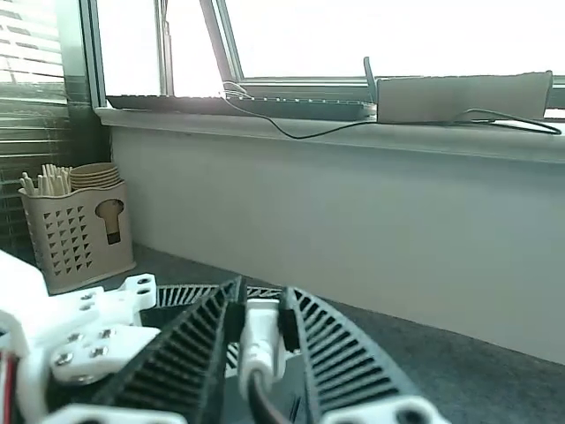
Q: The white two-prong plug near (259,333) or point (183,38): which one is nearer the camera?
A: white two-prong plug near (259,333)
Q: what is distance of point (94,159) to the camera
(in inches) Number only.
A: 29.7
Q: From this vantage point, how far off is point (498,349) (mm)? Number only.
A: 480
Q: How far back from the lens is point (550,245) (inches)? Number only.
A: 18.5
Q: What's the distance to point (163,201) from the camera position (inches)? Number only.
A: 30.3
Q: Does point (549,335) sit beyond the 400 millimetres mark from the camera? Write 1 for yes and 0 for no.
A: 1
